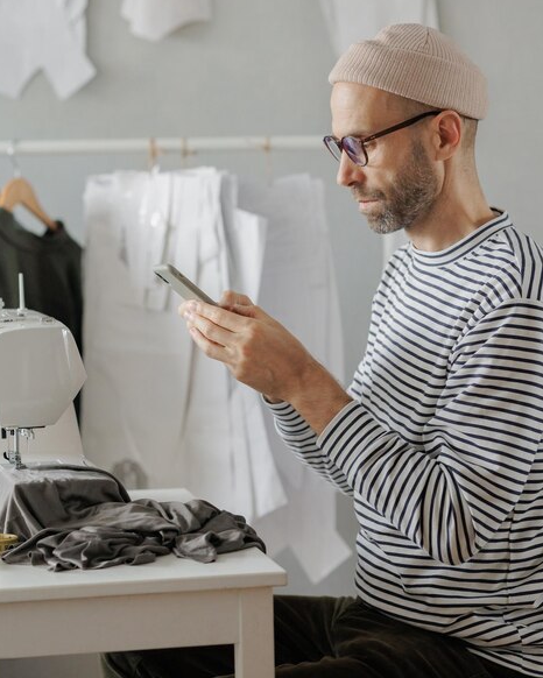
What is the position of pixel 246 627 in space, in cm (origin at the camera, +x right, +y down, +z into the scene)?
(-3, 36, 144)

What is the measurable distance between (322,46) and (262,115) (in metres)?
0.26

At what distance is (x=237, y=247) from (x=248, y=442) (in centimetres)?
46

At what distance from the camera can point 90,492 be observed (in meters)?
1.64

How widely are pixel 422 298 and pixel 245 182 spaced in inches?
38.4

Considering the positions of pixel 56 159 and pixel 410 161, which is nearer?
pixel 410 161

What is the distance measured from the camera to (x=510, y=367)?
1.61 m

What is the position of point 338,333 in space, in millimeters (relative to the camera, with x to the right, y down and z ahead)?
(166, -13, 2827)

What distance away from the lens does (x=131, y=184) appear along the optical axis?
2718mm

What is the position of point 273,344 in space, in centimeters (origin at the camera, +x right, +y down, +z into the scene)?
(0, 1, 163)

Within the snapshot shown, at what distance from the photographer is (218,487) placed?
2.70 metres

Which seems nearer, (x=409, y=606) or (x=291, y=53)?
(x=409, y=606)

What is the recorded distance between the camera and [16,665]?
8.42 ft

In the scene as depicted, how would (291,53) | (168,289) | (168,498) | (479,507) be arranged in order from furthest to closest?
1. (291,53)
2. (168,289)
3. (168,498)
4. (479,507)

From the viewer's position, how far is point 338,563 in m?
2.80

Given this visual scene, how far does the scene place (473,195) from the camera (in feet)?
6.08

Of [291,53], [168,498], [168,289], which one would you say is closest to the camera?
[168,498]

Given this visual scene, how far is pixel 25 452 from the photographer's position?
1866 mm

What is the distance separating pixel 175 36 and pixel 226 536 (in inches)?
76.3

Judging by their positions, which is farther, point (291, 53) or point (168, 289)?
point (291, 53)

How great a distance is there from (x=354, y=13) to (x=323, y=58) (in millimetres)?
199

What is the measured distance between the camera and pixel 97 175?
312 centimetres

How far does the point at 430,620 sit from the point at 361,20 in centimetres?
187
